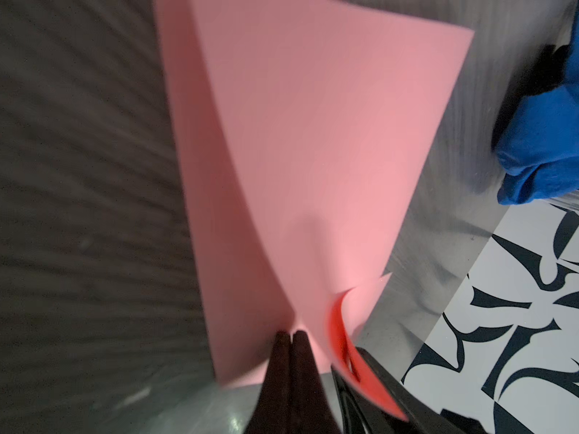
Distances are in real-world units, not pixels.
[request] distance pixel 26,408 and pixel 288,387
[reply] 5.4 cm.
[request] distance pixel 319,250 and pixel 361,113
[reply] 4.4 cm.
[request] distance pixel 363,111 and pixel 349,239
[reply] 4.7 cm.
